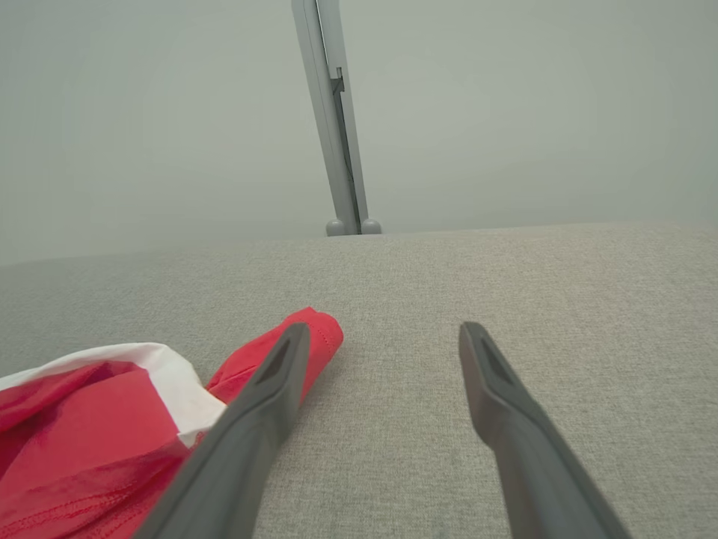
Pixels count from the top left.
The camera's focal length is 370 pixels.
> Estimate depth: the surface at column 583, row 187. [inches] Digits only.
25.0
> Looking at this photo, what's the depth of the surface at column 57, row 328? [inches] Digits only.
13.4
> Estimate the camera's range to the surface at column 681, row 34. [inches] Digits only.
19.6
> Depth-wise, which is further back, the surface at column 362, row 422 or the surface at column 265, row 102?
surface at column 265, row 102
> Measure how far the surface at column 317, row 209 and the surface at column 364, row 227 are from each other. [inches] Digits only.
4.0
> The surface at column 364, row 227 is how far from the camera? [inches] Digits only.
29.9
> distance the surface at column 583, row 187 and the surface at column 681, row 34
[inches] Digits only.
9.4
> Calculate the distance from the surface at column 362, row 422 to the surface at column 265, row 102. [inches] Digits only.
24.4
